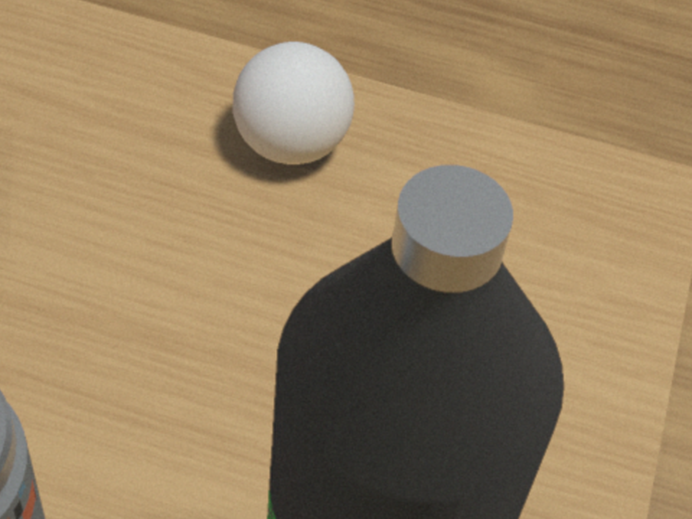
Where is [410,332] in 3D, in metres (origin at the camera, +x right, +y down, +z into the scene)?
(0.017, 0.020, 0.365)

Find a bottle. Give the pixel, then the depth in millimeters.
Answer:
(411, 402), 374 millimeters

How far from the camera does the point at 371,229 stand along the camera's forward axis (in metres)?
0.735

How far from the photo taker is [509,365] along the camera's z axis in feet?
1.241

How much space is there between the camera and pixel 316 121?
712 millimetres

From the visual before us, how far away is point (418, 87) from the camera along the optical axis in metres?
0.803

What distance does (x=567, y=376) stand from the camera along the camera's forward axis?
689 mm

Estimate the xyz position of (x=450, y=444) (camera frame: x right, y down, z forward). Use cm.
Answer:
(2.9, 5.2, 38.0)

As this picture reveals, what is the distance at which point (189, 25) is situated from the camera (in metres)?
0.819

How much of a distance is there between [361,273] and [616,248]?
386 mm

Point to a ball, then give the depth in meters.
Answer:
[293,103], 0.707 meters

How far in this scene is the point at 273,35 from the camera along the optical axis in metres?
0.819

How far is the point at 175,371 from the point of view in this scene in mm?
675
